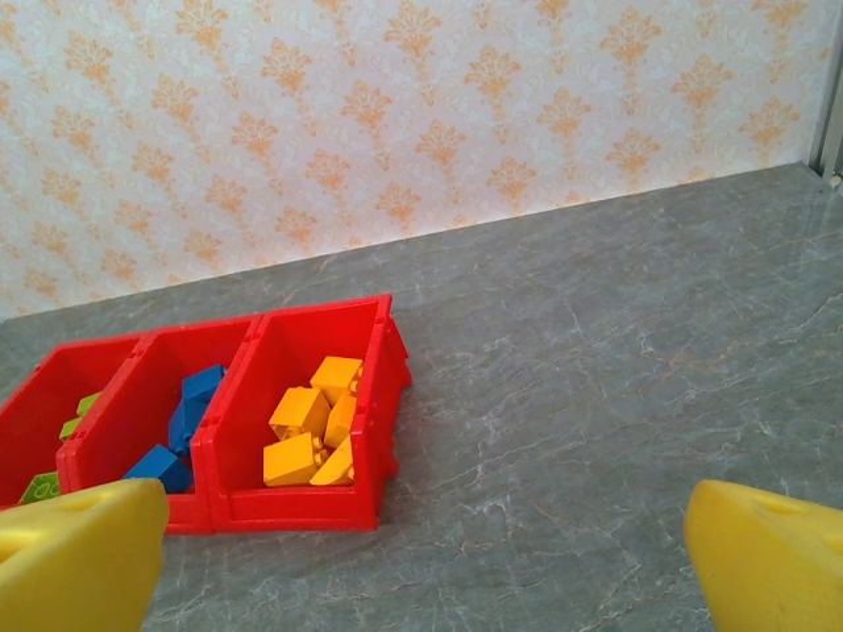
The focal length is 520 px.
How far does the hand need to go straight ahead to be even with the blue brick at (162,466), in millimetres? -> 245 mm
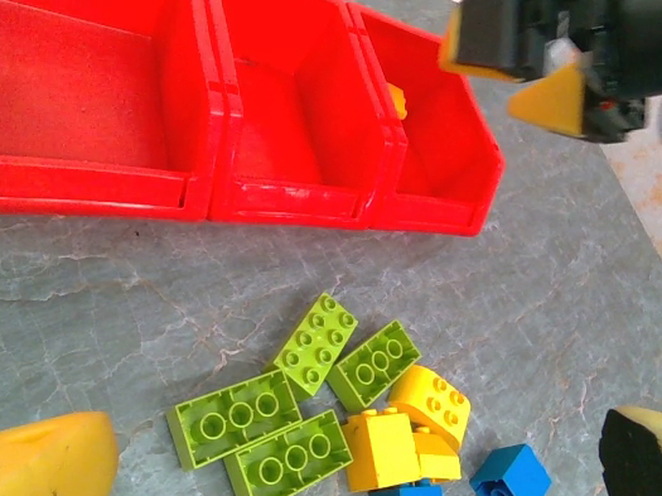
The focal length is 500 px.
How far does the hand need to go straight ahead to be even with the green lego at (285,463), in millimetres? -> 117 mm
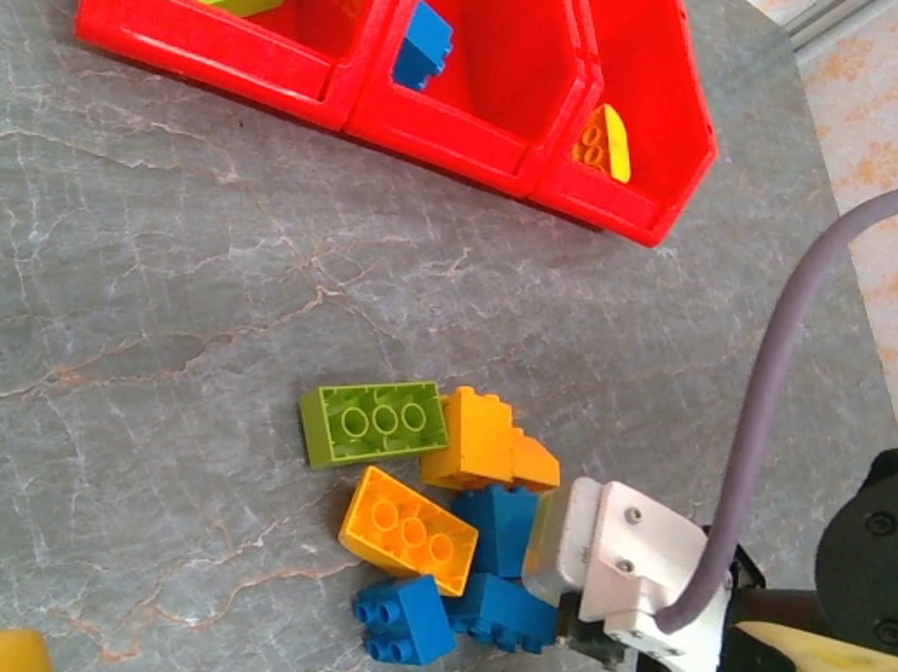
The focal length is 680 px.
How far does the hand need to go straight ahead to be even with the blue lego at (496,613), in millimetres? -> 158 mm
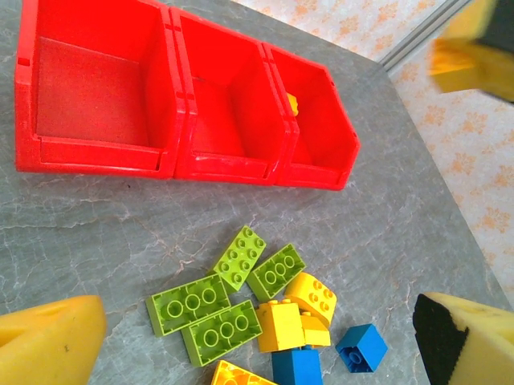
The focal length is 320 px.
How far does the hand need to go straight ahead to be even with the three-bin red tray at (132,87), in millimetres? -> 297 mm
